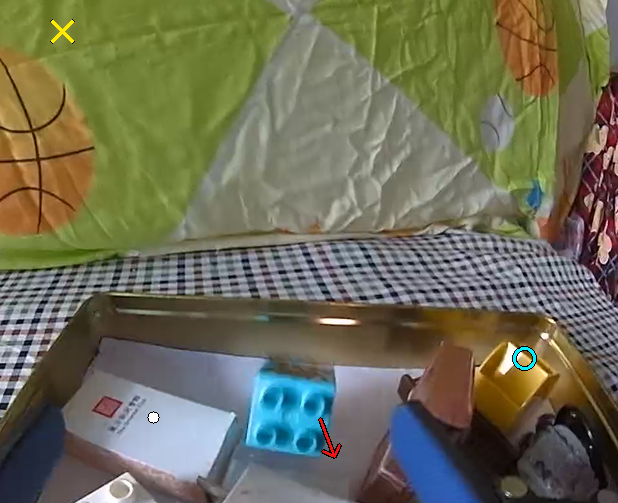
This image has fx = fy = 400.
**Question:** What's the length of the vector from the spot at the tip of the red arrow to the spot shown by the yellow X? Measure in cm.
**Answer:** 31.8 centimeters

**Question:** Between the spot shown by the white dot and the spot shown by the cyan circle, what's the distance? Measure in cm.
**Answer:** 18.0 centimeters

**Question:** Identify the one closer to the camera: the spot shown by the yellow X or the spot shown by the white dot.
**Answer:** the spot shown by the white dot

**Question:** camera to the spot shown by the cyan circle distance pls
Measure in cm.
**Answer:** 17.3 centimeters

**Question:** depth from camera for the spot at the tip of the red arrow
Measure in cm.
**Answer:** 17.3 centimeters

